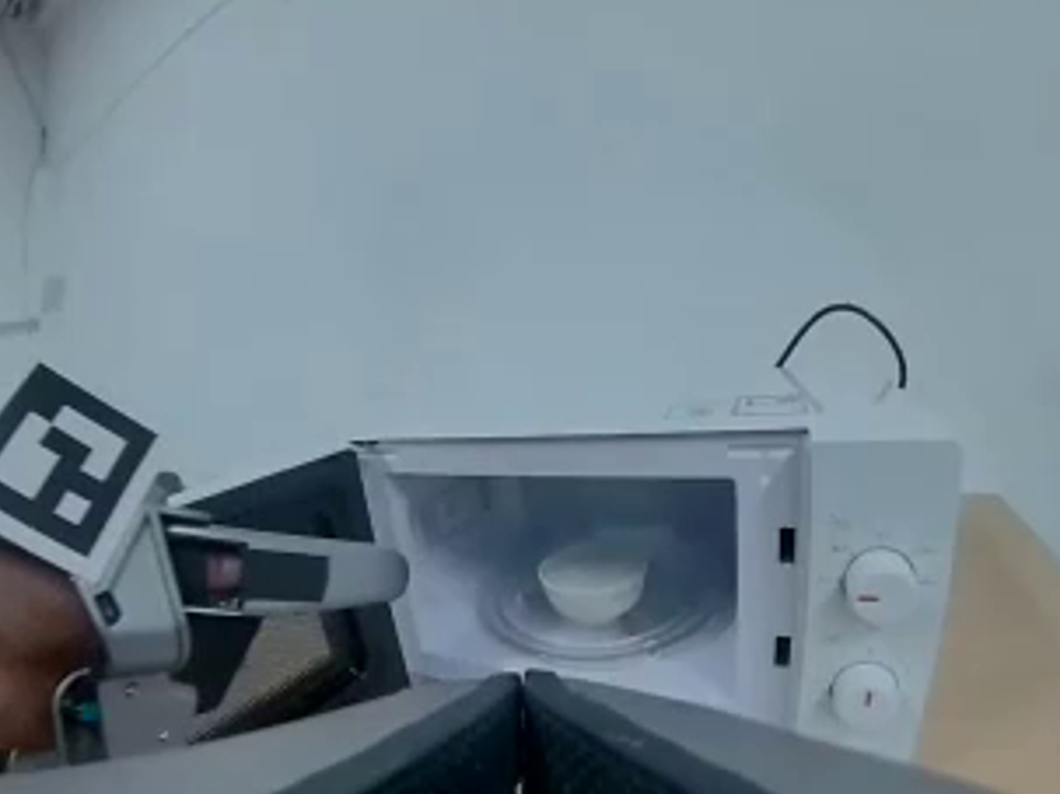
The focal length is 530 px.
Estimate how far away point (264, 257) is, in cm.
112.8
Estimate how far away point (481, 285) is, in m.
0.919
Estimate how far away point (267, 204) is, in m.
1.097
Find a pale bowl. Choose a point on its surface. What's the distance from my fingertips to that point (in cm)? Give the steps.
Where the fingertips would meet: pixel (498, 654), depth ≈ 10.7 cm
Pale bowl: pixel (596, 575), depth ≈ 43.5 cm
Ahead = object depth - fingertip depth = 43.5 - 10.7 = 32.8 cm
Right of the fingertips ≈ 6.2 cm
Down from the fingertips ≈ 9.1 cm
Distance = sqrt(ahead^2 + right^2 + down^2) = sqrt(32.8^2 + 6.2^2 + 9.1^2) = 34.6 cm
